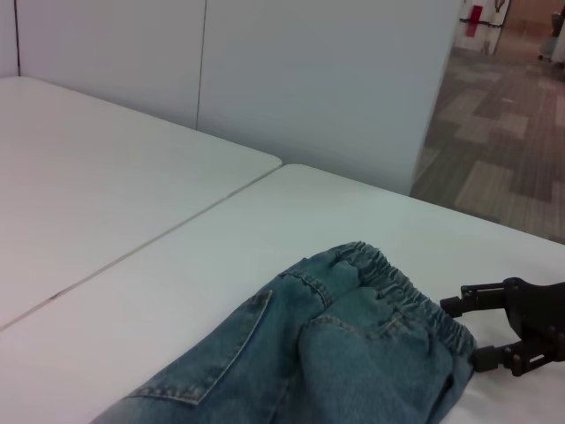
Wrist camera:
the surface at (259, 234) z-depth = 0.644 m
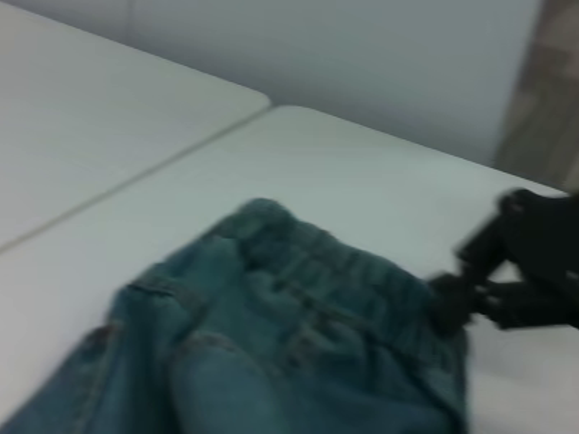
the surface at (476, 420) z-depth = 0.459 m
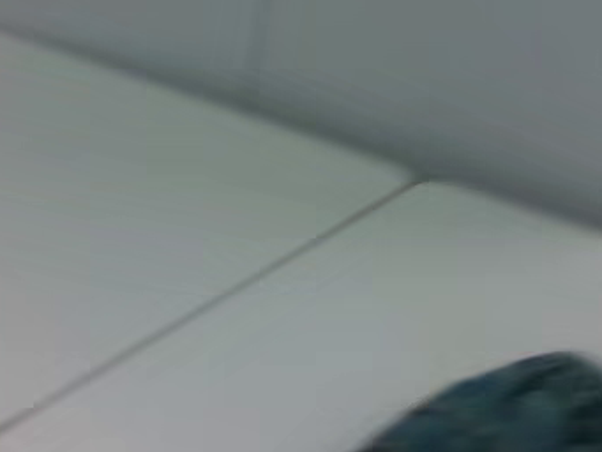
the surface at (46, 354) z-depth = 0.602 m
